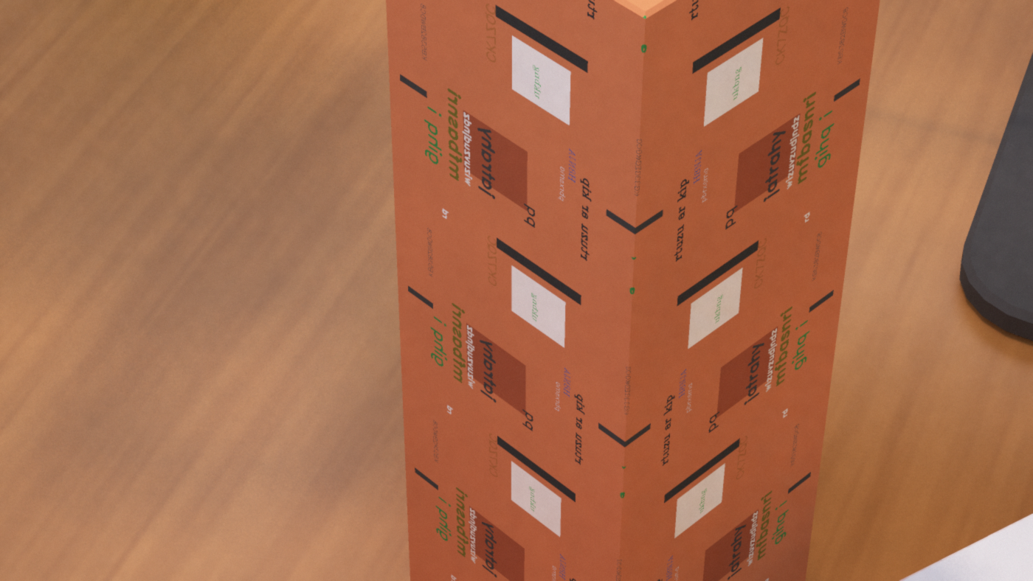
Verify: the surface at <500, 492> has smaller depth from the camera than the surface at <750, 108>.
No
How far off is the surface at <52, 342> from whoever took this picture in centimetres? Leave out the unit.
66.6
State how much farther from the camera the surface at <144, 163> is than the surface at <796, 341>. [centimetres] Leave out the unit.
20.1
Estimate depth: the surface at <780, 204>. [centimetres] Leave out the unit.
48.6
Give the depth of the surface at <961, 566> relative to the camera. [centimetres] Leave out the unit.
54.7
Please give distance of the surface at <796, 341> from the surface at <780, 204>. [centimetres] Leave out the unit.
4.7
